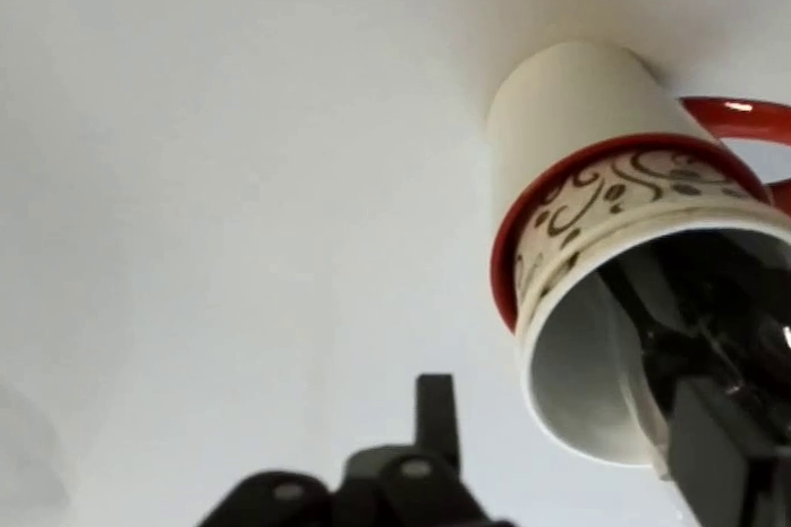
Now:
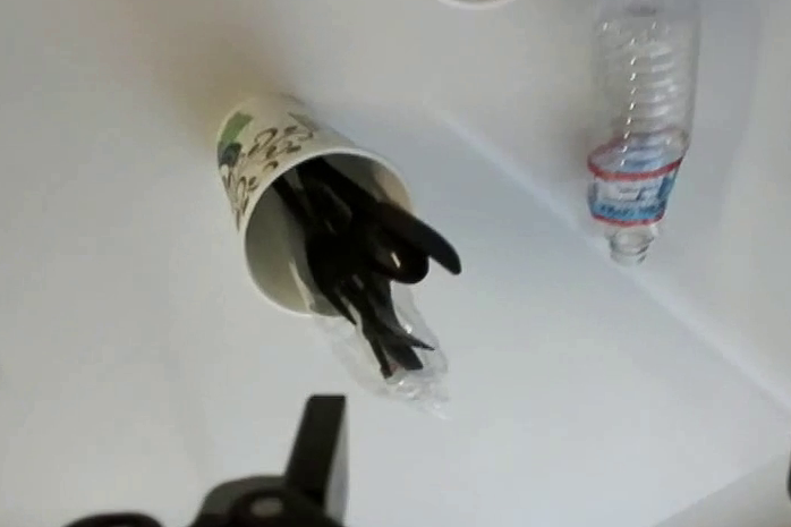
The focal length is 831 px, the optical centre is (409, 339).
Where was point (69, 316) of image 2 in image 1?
[150, 485]
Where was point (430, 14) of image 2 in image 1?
hidden
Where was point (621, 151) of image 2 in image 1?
out of view
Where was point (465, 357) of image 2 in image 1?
out of view
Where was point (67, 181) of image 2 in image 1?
[183, 378]
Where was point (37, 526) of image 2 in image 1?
out of view
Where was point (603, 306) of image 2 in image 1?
out of view
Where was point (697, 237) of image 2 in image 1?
out of view
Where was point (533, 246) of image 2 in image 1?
out of view
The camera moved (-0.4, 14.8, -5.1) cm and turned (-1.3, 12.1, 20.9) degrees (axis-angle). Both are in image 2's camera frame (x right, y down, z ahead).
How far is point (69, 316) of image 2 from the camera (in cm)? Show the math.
In image 1: (150, 485)
Lens distortion: small
Without the rotation = (150, 485) rotated by (1.3, -12.1, -20.9) degrees = (22, 600)
Disparity in y = 600 - 316 = 284 px
Pixels from centre = 600 - 339 = 261 px
Depth = (focal length * move down - pixels from centre * move ahead) / disparity = (831 * 14.8 - 261 * (-5.1)) / 284 = (12298.8 - (-1331.1)) / 284 = 13629.9 / 284 = 48.0 cm
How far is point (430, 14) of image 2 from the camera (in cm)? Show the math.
In image 1: hidden, so can't triangulate
Depth ≈ 46.6 cm
